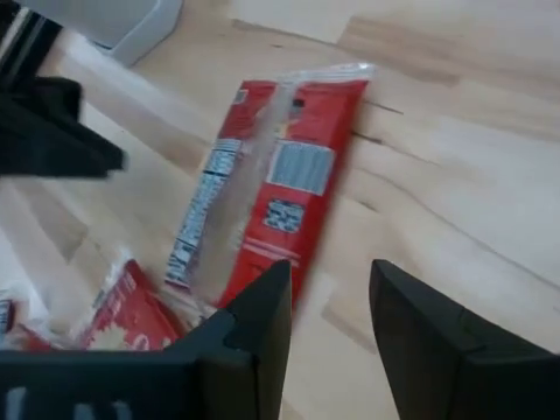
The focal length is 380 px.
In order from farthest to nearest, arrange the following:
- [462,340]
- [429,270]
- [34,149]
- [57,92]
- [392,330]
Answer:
[57,92] → [34,149] → [429,270] → [392,330] → [462,340]

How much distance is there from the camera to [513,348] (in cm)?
5.7

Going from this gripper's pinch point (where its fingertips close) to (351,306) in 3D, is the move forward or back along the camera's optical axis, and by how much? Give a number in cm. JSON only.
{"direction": "forward", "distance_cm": 9.2}

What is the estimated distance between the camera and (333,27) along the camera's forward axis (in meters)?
0.26

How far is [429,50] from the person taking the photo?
0.22 m

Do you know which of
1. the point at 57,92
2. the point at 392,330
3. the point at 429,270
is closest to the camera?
the point at 392,330

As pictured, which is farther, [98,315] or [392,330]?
[98,315]

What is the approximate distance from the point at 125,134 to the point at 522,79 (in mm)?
325

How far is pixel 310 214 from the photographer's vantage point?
0.22 meters

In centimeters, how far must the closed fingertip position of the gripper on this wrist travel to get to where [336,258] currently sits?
10.6

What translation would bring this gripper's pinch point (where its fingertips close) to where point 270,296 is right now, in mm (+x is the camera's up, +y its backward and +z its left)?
(1, 29, 17)

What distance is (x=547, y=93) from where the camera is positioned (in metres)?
0.18

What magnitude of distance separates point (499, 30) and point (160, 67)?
292 mm

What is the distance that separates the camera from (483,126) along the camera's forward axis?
188 mm

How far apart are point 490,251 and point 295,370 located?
11.9cm

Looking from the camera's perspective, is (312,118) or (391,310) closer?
(391,310)

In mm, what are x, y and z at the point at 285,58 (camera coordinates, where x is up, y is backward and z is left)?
(113, -280, -4)

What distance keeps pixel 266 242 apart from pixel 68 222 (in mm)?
250

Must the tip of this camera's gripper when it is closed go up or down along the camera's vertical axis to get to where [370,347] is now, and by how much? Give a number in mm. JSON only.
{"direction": "down", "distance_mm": 51}

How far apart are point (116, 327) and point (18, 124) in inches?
5.86

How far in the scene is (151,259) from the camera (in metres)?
0.30

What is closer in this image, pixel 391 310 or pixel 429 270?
pixel 391 310

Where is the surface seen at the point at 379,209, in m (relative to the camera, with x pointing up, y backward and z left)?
(0.000, -0.207, -0.056)

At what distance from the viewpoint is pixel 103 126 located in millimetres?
390

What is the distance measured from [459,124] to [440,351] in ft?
0.53

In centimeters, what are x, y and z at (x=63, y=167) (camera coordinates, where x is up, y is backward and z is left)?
(2.5, -22.3, 12.7)

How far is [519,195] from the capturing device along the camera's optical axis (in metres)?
0.17
